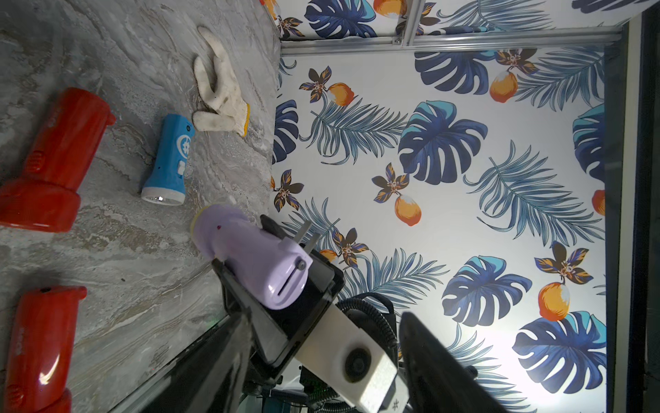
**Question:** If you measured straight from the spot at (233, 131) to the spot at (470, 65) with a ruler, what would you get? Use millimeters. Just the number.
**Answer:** 720

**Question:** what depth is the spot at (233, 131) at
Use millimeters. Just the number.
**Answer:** 501

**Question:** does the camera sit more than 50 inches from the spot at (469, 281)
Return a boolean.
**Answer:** False

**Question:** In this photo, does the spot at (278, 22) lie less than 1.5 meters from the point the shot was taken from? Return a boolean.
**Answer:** True

